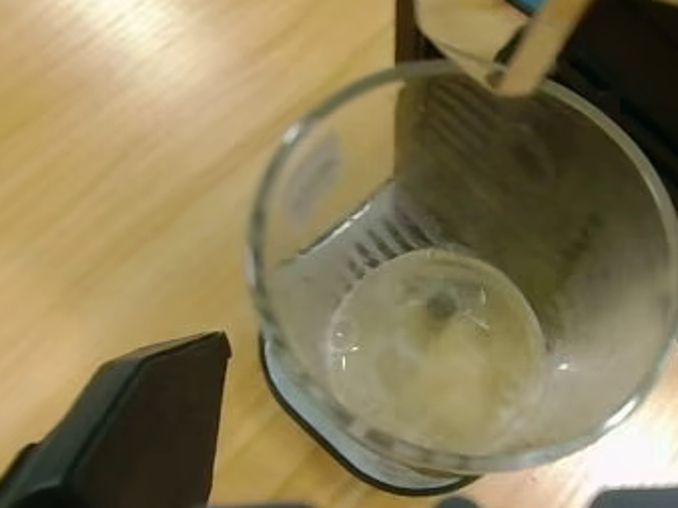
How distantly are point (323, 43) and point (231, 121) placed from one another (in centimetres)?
4.9

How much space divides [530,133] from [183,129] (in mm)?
154

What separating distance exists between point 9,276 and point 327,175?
0.15 metres

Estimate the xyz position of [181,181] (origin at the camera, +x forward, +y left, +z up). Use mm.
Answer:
(231, 54, 24)

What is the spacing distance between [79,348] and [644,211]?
176mm

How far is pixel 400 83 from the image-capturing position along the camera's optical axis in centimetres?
11.1

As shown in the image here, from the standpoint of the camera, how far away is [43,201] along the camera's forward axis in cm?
22.9

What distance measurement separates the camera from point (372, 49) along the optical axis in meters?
0.25

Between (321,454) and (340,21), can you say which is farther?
(340,21)

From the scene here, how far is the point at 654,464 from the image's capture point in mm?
179

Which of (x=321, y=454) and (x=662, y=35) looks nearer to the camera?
(x=662, y=35)

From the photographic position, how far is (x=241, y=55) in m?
0.25

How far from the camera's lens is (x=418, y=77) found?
0.365ft

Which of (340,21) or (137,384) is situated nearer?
(137,384)

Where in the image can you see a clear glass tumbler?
(470,260)

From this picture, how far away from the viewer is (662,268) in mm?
96

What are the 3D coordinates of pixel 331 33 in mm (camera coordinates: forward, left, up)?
(257, 1, 84)

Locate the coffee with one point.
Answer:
(440, 336)

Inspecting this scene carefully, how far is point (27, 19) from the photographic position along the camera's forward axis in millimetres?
262
